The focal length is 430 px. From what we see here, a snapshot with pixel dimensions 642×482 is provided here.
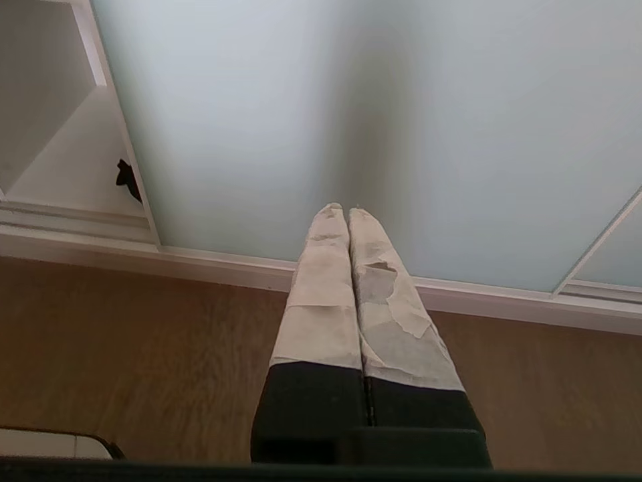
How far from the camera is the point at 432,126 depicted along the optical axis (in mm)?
629

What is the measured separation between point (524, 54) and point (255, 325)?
0.642 m

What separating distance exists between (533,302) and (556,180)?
31.7cm

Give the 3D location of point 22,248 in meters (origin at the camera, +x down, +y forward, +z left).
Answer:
(0.015, 0.888, 0.637)

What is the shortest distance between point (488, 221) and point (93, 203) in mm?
813

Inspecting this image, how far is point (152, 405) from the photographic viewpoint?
0.744m

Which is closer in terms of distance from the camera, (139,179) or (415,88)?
(415,88)

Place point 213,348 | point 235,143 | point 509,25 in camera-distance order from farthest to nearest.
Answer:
1. point 213,348
2. point 235,143
3. point 509,25

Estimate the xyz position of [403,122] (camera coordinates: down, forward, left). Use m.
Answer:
(-0.171, 0.626, -0.118)

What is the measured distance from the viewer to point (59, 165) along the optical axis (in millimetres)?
989

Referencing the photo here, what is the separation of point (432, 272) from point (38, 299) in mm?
800

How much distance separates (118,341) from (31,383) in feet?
0.516

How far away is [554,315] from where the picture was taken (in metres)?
0.932

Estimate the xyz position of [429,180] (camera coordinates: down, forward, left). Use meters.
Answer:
(-0.097, 0.699, -0.172)

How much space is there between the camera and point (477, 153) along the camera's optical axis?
65.6cm

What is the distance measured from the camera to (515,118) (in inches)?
24.00

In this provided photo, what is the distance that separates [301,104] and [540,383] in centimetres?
72.5

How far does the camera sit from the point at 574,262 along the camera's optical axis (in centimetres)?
81.9

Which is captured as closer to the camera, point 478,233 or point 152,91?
point 152,91

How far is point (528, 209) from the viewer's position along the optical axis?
2.396 ft

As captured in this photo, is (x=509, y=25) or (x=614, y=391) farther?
(x=614, y=391)

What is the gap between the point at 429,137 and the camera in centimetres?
64.2

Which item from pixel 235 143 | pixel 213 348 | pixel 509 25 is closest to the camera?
pixel 509 25
